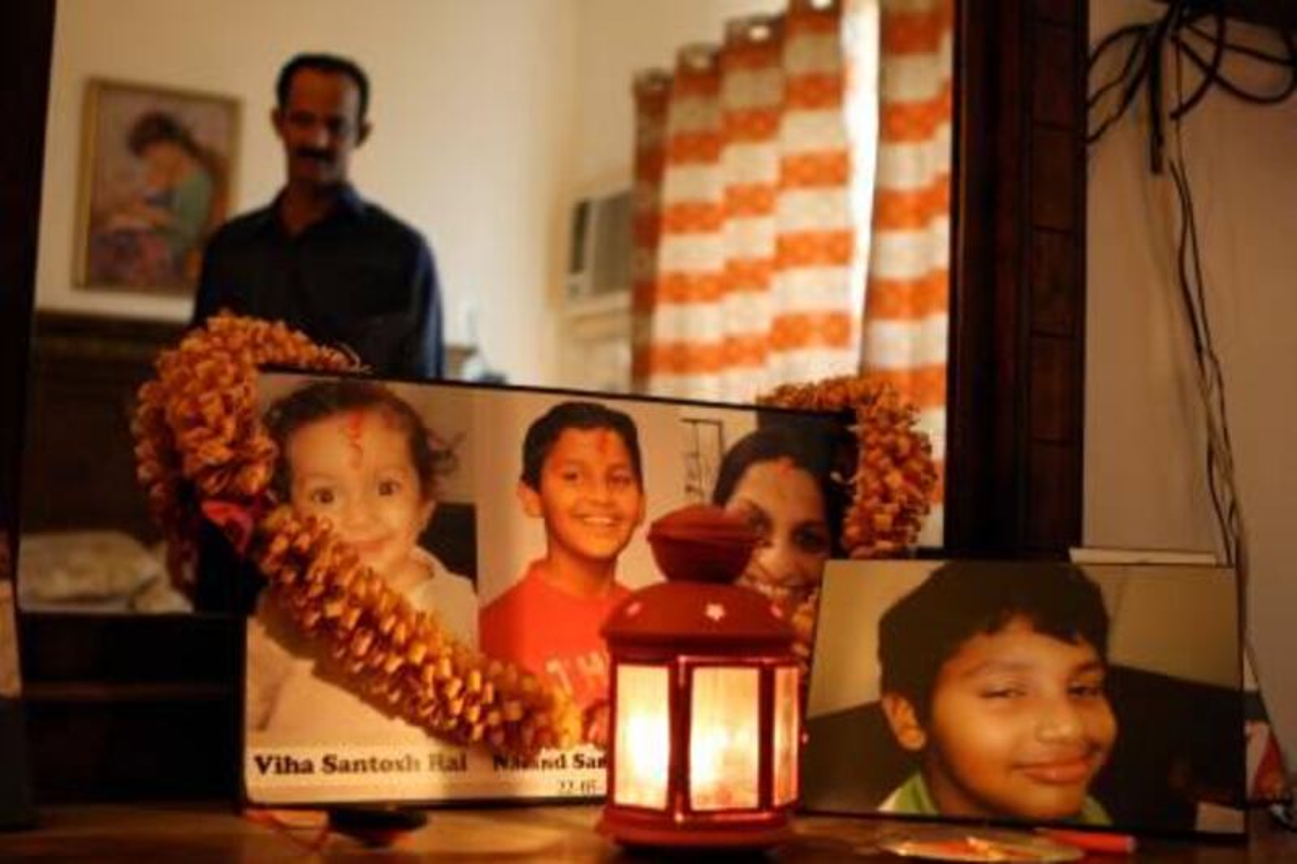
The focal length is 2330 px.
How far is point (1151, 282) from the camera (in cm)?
181.8
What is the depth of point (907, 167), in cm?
196.5
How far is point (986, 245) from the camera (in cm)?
175.0
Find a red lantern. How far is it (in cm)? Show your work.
Pixel: (701, 697)
Edges: (701, 506), (701, 843)
Size in the image = 843 - 506 = 337 px
Actual size ≈ 19.5 cm
Depth = focal length · actual size / size in the image = 2330 · 19.5 / 337 = 134.8 cm
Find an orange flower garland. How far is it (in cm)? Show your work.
Pixel: (308, 551)
Edges: (156, 363), (509, 752)
Size in the image = √((509 - 156)² + (752 - 363)²) = 525 px
Actual size ≈ 32.9 cm
Depth = focal length · actual size / size in the image = 2330 · 32.9 / 525 = 146.0 cm
